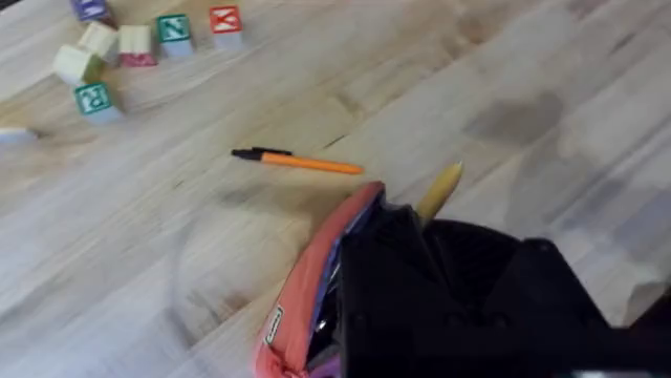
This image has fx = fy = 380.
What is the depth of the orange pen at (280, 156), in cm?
41.8
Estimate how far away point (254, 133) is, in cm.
42.5
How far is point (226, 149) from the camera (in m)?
0.419
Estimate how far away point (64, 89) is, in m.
0.405
